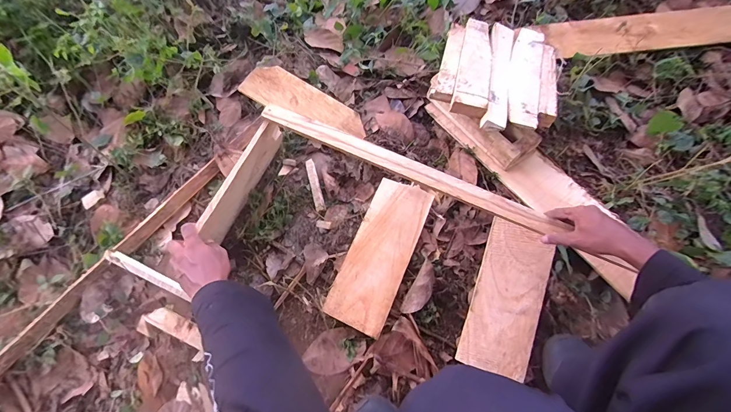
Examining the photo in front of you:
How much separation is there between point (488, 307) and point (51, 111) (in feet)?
3.413

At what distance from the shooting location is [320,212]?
69.7cm

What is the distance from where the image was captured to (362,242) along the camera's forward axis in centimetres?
67.0

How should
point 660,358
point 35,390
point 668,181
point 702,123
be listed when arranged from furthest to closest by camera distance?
1. point 702,123
2. point 668,181
3. point 35,390
4. point 660,358

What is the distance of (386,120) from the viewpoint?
2.560 ft

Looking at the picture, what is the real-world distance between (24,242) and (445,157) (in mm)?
899

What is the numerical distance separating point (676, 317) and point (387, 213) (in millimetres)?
480

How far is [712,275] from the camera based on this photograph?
644 mm

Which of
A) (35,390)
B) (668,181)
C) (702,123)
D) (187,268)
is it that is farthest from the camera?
(702,123)

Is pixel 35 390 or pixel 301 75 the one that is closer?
pixel 35 390

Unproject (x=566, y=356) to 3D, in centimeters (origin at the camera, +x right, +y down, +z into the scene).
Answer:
(35.3, 26.4, 57.6)

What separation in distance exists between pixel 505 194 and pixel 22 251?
1001 mm

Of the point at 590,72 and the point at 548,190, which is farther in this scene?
the point at 590,72

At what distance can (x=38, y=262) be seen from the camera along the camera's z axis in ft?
2.202

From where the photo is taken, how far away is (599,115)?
0.767m

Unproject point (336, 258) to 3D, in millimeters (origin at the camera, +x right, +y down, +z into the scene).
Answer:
(-59, 106, 666)

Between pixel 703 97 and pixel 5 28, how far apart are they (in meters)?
1.688

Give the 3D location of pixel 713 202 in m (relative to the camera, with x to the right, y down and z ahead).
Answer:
(0.705, -0.008, 0.665)

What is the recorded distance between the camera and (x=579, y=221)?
536mm

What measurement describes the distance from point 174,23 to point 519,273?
0.976 metres

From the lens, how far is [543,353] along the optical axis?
0.607 metres

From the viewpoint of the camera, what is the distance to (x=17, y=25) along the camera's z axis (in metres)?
0.784

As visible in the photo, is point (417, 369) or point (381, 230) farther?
point (381, 230)
